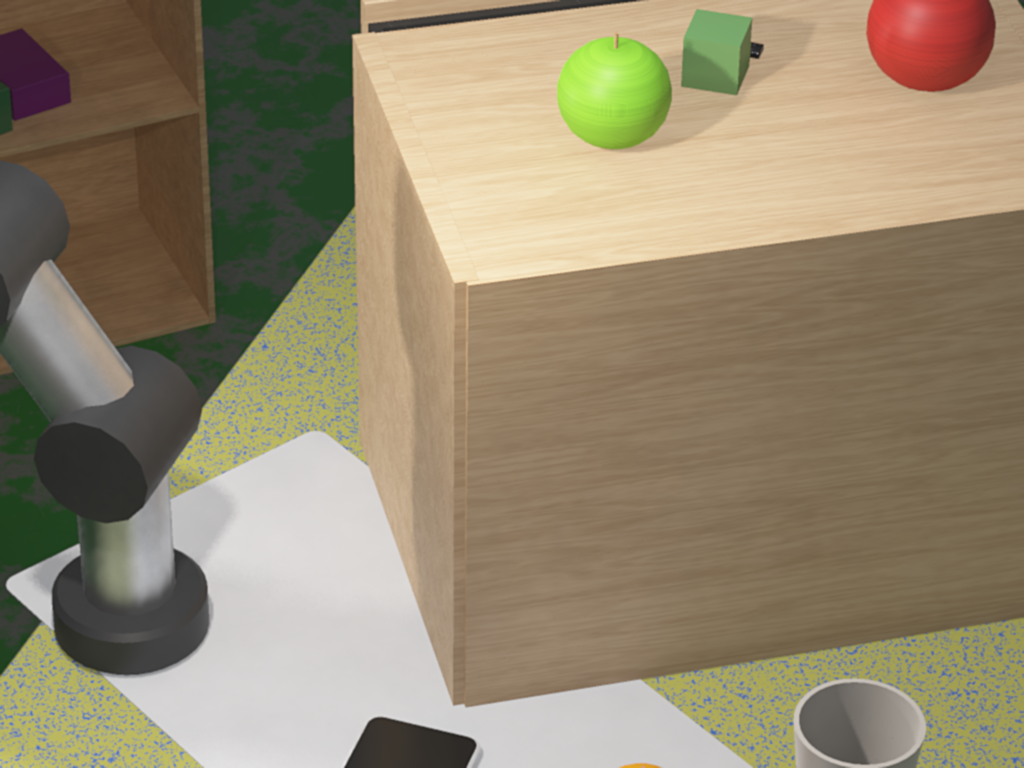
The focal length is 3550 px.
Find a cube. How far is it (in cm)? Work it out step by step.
Position in the image: (716, 52)
Edge pixels: (710, 91), (722, 13)
Size in pixels = sqrt((722 - 710)**2 + (91 - 13)**2) = 79 px
Real size ~ 4.9 cm
Distance from the camera = focal length * real size / size in pixels = 3550 * 4.9 / 79 = 220.2 cm
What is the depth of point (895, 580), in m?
2.256
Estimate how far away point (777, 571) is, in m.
2.226
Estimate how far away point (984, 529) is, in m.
2.248
